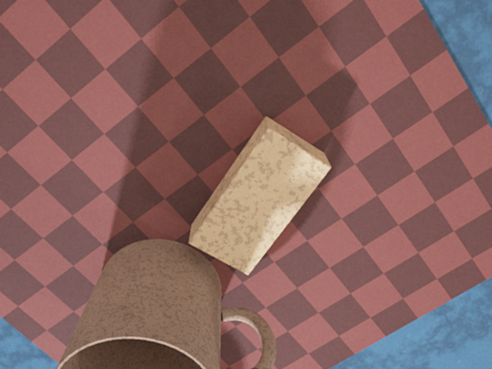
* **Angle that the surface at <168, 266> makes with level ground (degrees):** 89
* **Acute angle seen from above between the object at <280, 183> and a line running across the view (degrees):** 57
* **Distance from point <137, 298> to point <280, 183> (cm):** 11.6
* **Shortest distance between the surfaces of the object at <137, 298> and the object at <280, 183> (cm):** 1.7
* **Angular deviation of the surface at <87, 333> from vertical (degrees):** 1
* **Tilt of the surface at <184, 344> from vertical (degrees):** 0
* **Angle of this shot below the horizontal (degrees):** 66
